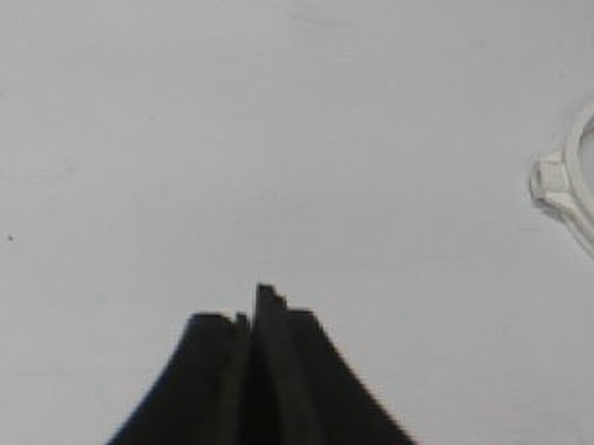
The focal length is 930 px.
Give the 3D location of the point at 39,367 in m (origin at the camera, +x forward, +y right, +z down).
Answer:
(0.366, -0.101, 0.056)

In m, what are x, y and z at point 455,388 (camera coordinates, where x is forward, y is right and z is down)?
(0.387, 0.063, 0.066)

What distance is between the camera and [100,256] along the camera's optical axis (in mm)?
400

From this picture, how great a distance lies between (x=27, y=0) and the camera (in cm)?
48.9

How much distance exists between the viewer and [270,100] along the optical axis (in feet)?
1.542

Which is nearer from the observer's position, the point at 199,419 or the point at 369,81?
the point at 199,419

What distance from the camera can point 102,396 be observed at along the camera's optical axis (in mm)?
363

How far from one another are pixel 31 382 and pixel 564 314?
226 mm

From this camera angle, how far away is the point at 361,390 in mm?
103

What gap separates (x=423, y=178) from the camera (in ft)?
1.486

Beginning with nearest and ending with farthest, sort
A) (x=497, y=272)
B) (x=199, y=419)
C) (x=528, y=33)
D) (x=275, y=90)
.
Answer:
(x=199, y=419) < (x=497, y=272) < (x=275, y=90) < (x=528, y=33)

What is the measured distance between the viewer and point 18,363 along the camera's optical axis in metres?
0.366

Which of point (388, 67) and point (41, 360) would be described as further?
point (388, 67)

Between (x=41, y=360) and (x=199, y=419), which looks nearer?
(x=199, y=419)

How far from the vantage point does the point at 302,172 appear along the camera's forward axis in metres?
0.445

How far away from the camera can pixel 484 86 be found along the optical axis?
1.630ft

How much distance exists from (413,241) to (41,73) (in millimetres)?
201

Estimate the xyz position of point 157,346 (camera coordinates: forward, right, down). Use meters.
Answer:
(0.380, -0.056, 0.050)

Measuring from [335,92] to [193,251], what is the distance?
12.5cm

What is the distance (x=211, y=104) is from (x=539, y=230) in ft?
0.552

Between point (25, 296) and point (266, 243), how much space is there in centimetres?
10.6

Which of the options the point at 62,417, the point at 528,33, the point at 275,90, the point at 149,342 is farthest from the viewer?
the point at 528,33

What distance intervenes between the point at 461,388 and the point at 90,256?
0.163m
